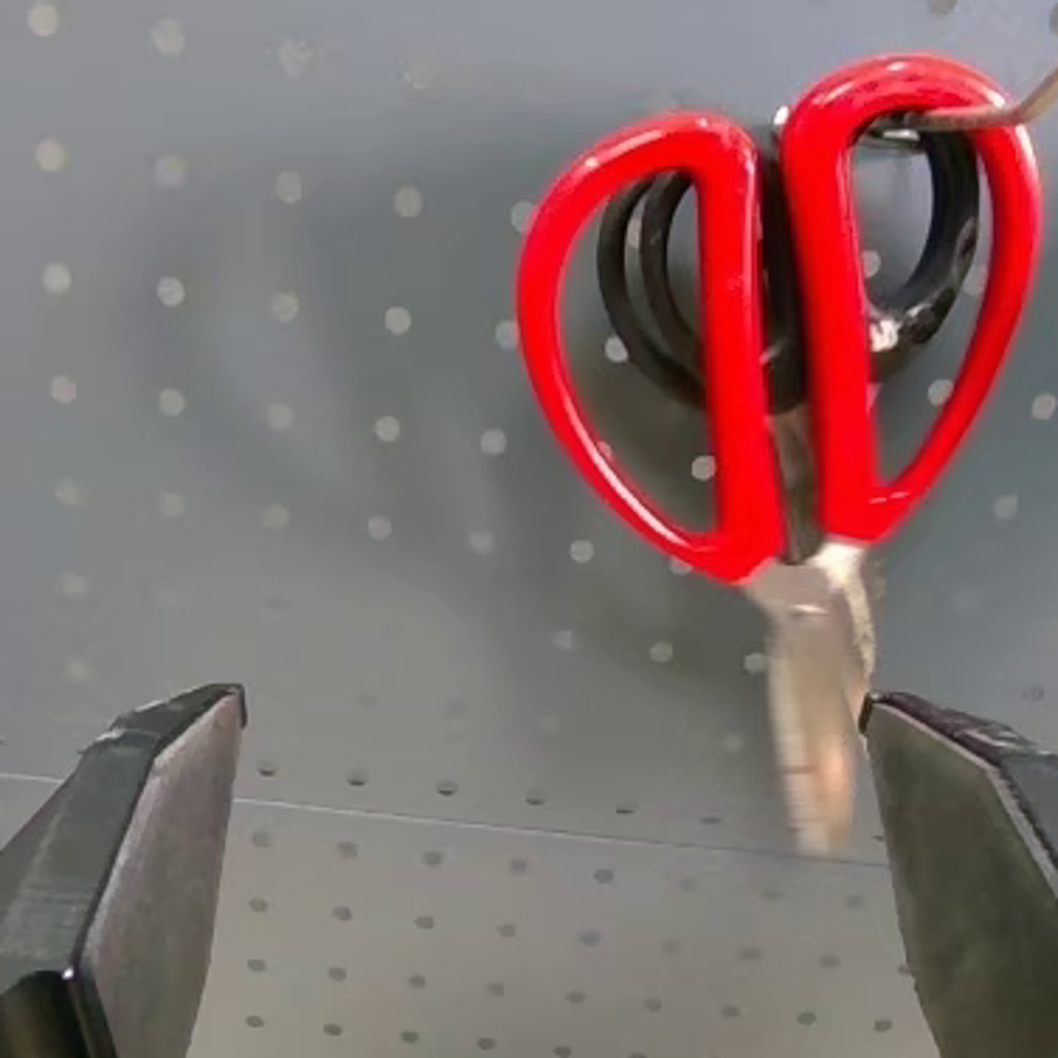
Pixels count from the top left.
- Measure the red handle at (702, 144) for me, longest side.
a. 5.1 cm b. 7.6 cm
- b
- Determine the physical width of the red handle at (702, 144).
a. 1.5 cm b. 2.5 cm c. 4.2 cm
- c
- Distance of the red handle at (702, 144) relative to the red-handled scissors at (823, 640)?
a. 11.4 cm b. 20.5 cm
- a
